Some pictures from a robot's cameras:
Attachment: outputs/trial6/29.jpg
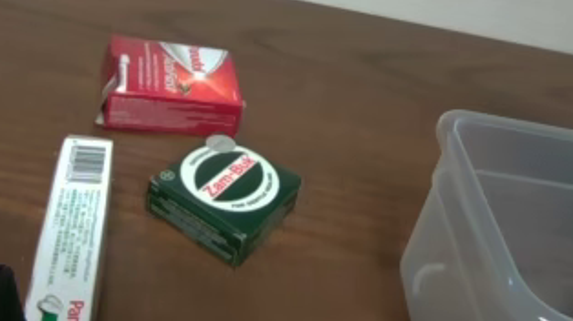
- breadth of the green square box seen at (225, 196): 64mm
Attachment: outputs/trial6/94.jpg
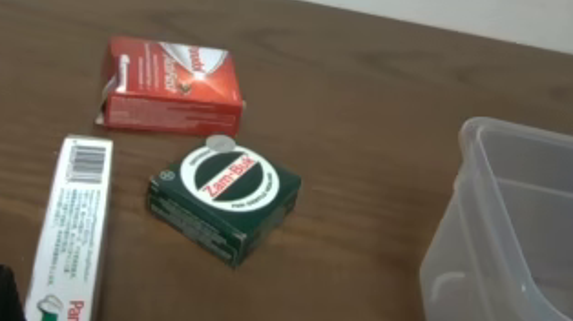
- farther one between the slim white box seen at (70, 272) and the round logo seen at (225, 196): the round logo
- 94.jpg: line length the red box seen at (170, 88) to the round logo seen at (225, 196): 94mm
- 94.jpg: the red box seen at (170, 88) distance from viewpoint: 381mm
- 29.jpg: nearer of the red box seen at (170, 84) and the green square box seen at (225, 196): the green square box
